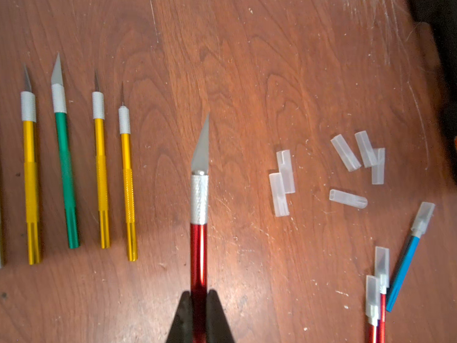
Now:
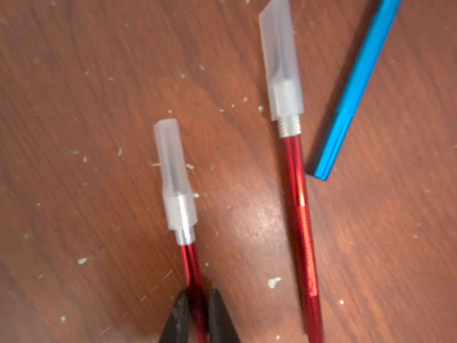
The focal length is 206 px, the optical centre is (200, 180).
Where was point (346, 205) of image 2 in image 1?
[389, 322]
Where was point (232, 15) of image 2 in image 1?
[365, 241]
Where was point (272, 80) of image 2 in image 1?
[378, 271]
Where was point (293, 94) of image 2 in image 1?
[385, 279]
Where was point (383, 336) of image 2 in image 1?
out of view
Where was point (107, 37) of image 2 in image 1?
[331, 239]
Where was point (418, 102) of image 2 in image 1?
[411, 285]
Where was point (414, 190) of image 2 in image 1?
[409, 320]
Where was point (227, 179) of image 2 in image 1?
[356, 302]
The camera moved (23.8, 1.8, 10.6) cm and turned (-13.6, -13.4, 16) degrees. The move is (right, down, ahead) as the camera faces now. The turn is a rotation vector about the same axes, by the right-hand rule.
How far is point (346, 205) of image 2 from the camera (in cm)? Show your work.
Match in image 1: (389, 322)
Lens distortion: small, but non-square pixels can throw off triangulation
Depth ≈ 10.0 cm
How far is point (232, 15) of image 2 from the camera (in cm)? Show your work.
Match in image 1: (365, 241)
Lens distortion: small, but non-square pixels can throw off triangulation
Depth ≈ 8.8 cm
